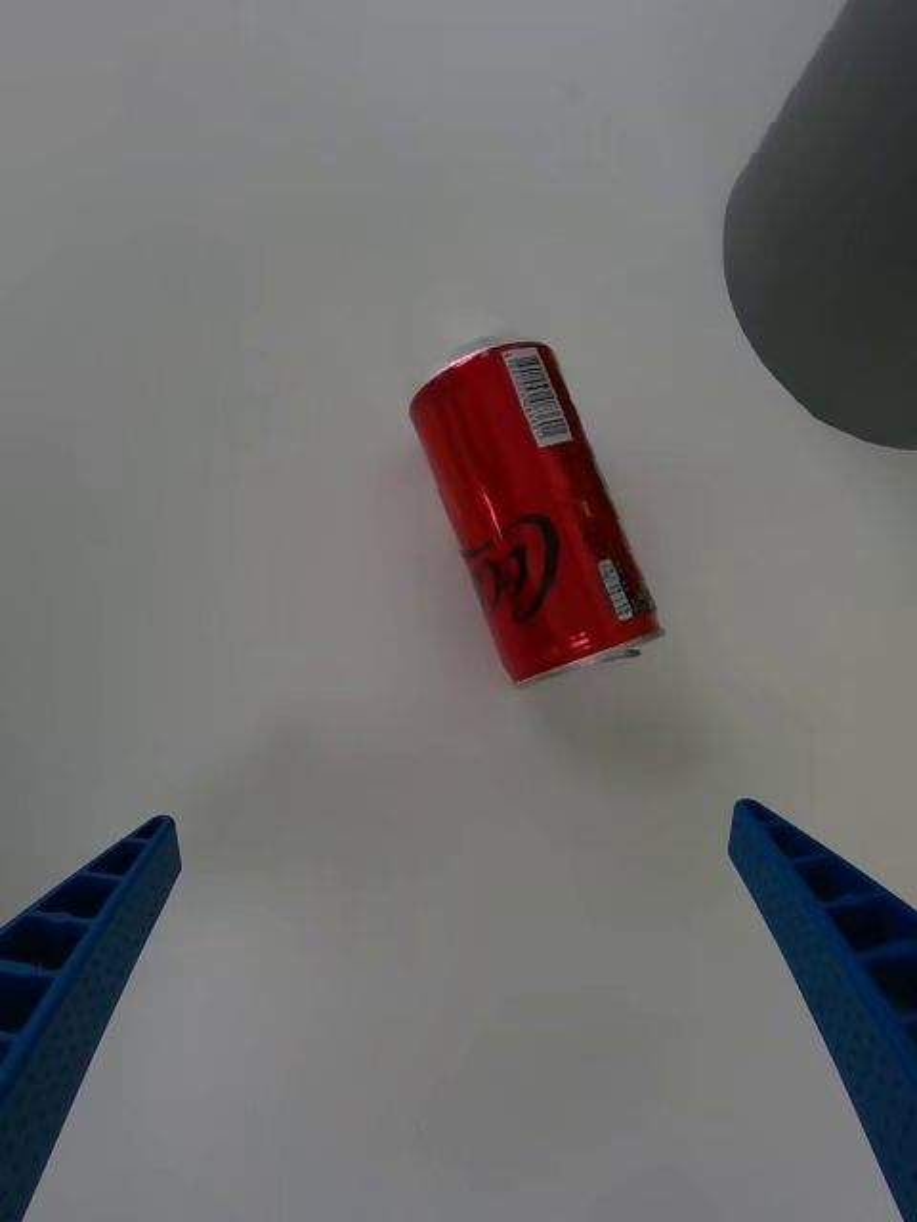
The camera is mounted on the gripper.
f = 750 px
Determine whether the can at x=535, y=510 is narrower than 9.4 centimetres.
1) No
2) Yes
2)

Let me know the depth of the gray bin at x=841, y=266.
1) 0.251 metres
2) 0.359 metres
1)

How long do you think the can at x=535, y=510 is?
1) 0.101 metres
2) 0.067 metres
1)

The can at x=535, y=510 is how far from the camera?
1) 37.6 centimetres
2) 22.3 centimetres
2)

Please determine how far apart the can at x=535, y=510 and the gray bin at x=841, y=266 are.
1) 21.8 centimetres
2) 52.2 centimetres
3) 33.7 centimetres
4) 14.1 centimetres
4)

